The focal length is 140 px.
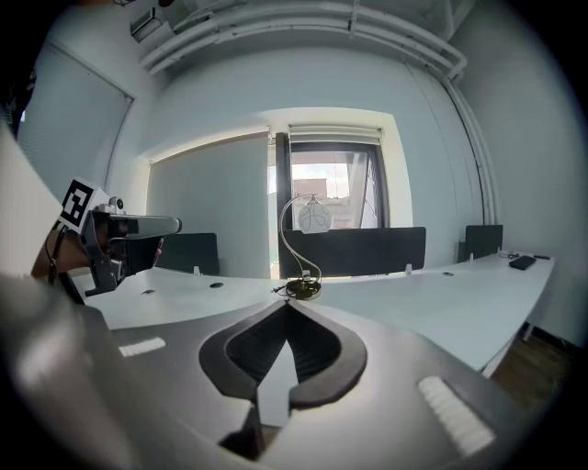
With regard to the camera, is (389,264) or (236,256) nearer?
(389,264)

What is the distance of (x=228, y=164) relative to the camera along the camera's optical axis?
85.7cm

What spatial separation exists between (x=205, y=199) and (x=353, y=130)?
1165 mm

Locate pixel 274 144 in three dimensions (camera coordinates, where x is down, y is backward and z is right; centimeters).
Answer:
(-66.8, -93.1, -15.0)

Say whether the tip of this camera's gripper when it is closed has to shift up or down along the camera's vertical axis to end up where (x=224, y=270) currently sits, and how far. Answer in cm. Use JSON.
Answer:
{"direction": "down", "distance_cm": 20.0}

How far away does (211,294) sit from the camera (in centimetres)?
51.0

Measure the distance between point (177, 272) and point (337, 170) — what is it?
4.549 feet

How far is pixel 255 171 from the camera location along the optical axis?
849 millimetres

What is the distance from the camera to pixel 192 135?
76.8cm

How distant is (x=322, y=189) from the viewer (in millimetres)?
1069

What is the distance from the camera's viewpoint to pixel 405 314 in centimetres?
32.2

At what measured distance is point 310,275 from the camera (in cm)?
61.1

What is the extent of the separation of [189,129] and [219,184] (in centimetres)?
48.8

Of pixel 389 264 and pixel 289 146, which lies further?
pixel 289 146

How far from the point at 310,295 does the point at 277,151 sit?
0.96 meters

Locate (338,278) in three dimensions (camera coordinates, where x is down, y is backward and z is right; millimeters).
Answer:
(215, -628, 211)

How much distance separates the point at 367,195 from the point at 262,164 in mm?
870

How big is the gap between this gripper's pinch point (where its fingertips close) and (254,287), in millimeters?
547

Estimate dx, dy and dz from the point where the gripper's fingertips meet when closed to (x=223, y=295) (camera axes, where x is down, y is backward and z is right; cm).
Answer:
(20.1, -40.3, -28.4)

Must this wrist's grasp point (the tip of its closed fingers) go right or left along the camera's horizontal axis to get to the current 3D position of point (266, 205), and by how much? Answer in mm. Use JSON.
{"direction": "left", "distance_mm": 165}

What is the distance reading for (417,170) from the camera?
63.7 cm

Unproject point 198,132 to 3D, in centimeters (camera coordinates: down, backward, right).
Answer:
(-73.6, -75.8, -69.4)

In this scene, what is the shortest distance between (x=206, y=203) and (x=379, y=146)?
1.36 metres

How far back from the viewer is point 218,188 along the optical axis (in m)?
0.86

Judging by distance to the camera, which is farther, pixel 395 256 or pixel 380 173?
pixel 380 173
